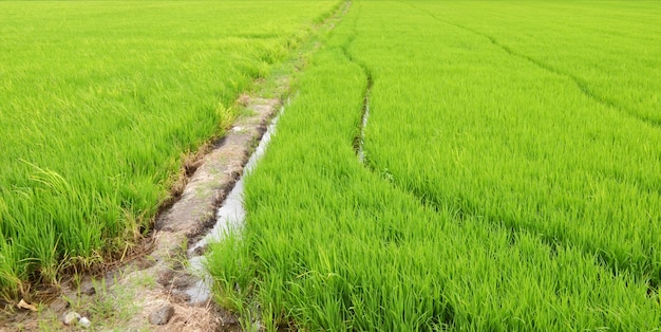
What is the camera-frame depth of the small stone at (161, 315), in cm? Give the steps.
Edge pixels: (149, 322), (174, 308)
True size parallel to the image plane ~ 9.9 cm
Size in the image = sqrt((174 - 149)**2 + (322 - 308)**2) = 29 px
Focal length ~ 410 px
Distance = focal length * true size / size in the image = 410 * 9.9 / 29 = 140.0 cm
